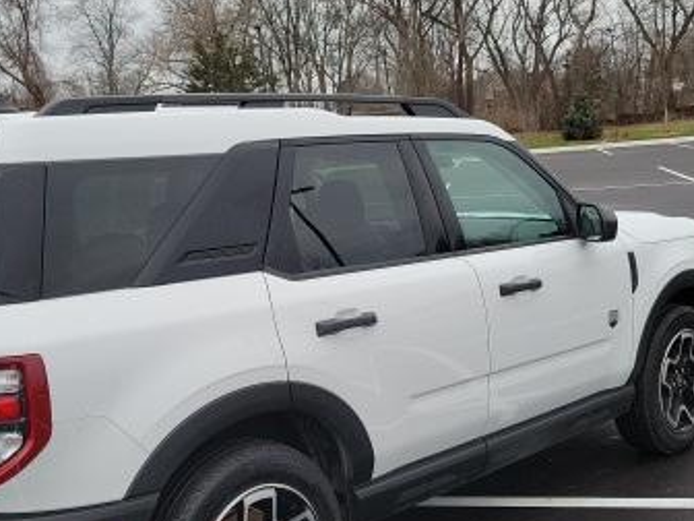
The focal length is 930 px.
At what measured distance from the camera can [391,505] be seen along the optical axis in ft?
11.0

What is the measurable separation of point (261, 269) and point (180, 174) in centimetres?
39

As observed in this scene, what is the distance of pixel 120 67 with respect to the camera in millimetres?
70198

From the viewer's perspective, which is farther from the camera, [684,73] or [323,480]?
[684,73]

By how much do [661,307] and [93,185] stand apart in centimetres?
301

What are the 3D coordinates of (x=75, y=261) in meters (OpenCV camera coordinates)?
(-0.78, 0.00, 2.65)

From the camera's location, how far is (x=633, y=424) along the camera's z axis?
15.2 ft

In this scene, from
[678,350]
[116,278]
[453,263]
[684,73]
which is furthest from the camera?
[684,73]

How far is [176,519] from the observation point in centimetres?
272

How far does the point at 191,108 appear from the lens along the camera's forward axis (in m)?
3.23

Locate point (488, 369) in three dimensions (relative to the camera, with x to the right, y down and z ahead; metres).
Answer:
(0.55, 0.43, 3.65)

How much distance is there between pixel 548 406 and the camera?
3992 millimetres

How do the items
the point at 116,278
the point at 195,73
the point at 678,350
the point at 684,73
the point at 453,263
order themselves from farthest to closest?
the point at 684,73
the point at 195,73
the point at 678,350
the point at 453,263
the point at 116,278

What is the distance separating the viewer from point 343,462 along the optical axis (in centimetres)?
320

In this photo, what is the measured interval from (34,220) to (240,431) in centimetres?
92

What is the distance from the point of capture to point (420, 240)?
11.7 ft

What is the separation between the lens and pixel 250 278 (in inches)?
117

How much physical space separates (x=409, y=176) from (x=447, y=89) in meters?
52.0

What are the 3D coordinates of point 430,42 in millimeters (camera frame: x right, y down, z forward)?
(4671, -12189, 53399)

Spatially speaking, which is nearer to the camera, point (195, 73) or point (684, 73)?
point (195, 73)

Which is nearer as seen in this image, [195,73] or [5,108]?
[5,108]

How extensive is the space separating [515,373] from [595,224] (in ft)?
2.77

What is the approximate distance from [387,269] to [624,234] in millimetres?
1671
